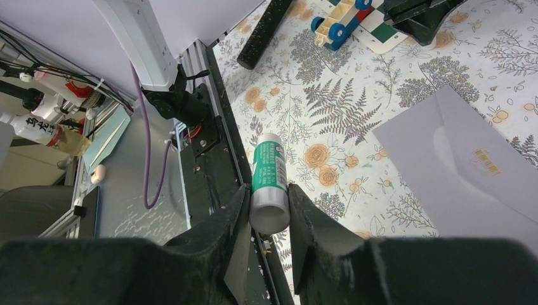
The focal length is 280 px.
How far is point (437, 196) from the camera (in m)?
0.311
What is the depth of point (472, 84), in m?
0.337
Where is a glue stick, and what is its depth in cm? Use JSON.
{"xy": [269, 209], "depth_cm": 12.4}
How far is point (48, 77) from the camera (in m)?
0.878
